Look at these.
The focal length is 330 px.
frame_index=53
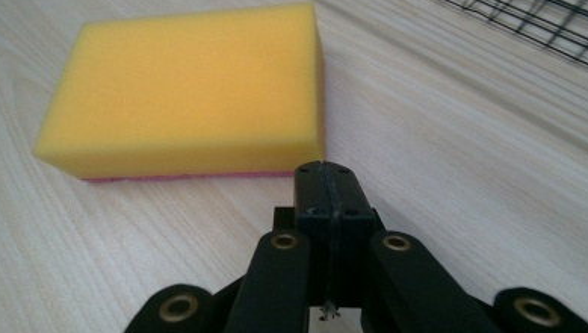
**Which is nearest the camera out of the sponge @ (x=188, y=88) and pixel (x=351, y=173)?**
pixel (x=351, y=173)

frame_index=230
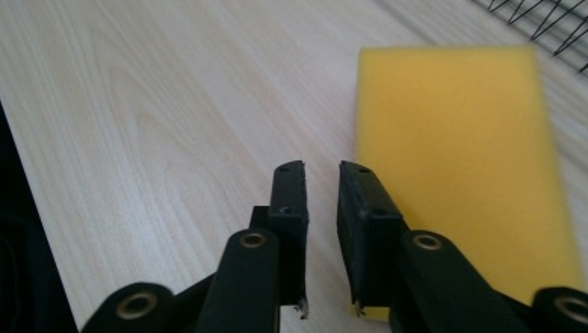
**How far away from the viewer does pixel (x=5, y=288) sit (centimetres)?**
22.3 cm

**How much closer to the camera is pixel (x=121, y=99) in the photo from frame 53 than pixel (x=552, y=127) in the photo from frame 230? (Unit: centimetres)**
2.1 cm

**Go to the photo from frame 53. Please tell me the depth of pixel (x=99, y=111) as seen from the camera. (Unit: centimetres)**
12.6 cm

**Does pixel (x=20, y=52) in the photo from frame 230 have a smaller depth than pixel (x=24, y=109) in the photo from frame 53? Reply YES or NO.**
NO

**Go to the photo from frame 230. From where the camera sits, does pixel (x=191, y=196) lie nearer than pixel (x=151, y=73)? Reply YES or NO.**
YES

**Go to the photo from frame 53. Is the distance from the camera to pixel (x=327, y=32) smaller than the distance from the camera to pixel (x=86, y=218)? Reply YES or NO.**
NO

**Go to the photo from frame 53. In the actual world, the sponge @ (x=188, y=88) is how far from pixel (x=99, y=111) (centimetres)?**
3.6 cm

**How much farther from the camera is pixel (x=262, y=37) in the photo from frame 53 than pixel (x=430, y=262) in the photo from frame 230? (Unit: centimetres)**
6.9 cm

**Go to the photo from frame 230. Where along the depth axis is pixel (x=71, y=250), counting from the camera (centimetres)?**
15.8 cm

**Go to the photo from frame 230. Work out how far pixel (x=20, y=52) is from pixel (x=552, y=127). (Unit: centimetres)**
31.5 cm

